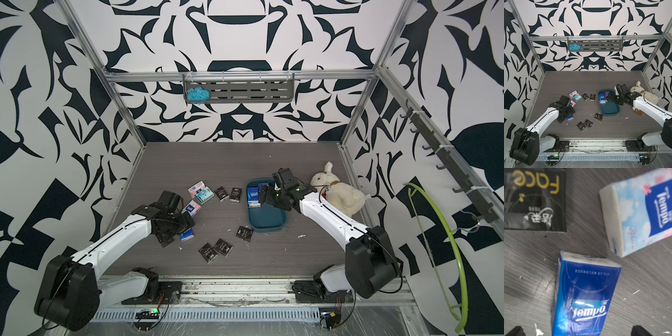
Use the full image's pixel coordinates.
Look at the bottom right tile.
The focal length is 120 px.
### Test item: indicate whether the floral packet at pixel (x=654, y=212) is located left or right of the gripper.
Should be right.

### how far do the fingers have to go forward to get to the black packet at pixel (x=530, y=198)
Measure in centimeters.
2.0 centimeters or so.

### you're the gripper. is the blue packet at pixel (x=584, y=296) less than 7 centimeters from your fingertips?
yes

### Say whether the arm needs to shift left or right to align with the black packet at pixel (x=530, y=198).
Left, as far as I can tell.

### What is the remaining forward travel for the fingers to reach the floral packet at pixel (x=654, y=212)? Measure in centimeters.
Around 3.0 centimeters to go.

